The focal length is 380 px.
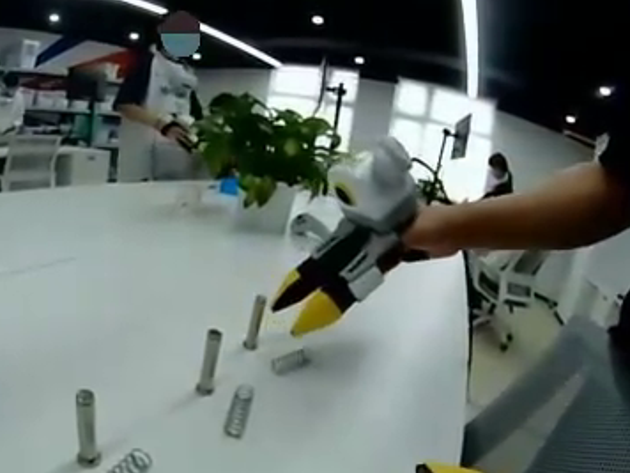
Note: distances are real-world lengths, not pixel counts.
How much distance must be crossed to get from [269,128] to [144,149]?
797mm

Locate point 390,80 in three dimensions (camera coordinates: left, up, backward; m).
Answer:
(-1.233, 2.315, -5.227)

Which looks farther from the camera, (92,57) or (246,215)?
(92,57)

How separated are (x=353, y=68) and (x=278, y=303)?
5.704 meters

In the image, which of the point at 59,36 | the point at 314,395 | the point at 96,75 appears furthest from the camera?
the point at 59,36

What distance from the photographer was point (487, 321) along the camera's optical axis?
125.81 inches

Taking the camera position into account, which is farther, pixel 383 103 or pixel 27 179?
pixel 383 103

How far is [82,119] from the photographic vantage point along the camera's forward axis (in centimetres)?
334.0

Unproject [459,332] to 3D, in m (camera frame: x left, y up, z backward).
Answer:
(-0.246, -0.145, -0.577)

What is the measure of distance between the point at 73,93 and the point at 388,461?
13.891ft

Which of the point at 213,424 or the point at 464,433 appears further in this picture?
the point at 464,433

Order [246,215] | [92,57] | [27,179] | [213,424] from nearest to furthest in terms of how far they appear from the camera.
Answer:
1. [213,424]
2. [246,215]
3. [27,179]
4. [92,57]

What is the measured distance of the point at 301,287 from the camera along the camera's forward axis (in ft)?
1.256

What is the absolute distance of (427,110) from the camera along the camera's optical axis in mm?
5078

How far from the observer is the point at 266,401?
0.296 m

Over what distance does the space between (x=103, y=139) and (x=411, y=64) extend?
4312 mm

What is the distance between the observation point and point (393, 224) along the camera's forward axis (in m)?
0.348

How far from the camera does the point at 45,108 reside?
3.697m

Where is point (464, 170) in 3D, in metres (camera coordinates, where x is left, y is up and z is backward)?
(-2.088, 0.927, -4.826)

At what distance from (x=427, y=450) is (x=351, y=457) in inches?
3.09

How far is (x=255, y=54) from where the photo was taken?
213.21 inches

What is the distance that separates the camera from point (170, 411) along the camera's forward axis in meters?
0.248

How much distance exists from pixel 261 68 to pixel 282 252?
5691mm
